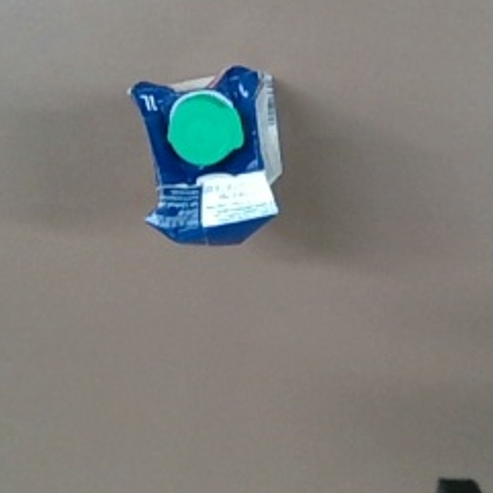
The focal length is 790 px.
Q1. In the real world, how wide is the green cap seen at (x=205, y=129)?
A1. Roughly 1.3 inches.

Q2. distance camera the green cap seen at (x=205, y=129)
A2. Roughly 13.8 inches.

